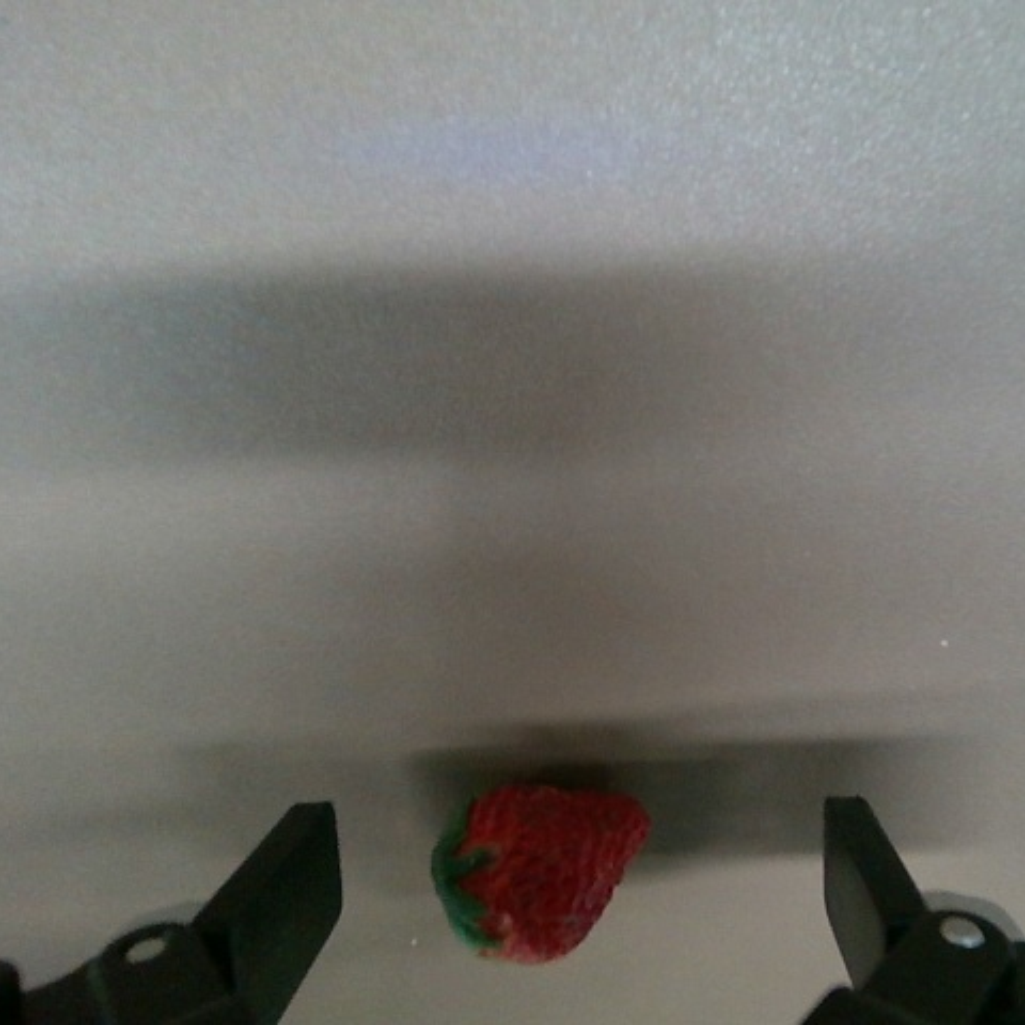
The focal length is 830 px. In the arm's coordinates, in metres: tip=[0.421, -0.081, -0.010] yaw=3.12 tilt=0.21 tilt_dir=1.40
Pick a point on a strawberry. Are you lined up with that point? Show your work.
Strawberry: pixel (530, 863)
Where the gripper would land: (583, 816)
Error right in the picture: about -0.008 m
Error up in the picture: about 0.003 m
Picture right, in the arm's axes = (cos(yaw), sin(yaw)) = (cos(3.12), sin(3.12)) = (-1.000, 0.022)
Picture up, in the arm's axes = (-sin(yaw), cos(yaw)) = (-0.022, -1.000)
Move = error right * picture right + error up * picture up = -0.008 * (-1.000, 0.022) + 0.003 * (-0.022, -1.000) = (0.008, -0.003) m
Target = tip + move = (0.421, -0.081) + (0.008, -0.003) = (0.429, -0.084) m
Length of the move = sqrt(0.008^2 + (-0.003)^2) = 0.009 m
Lined up (within 0.02 m)? 0.009 < 0.02, so yes
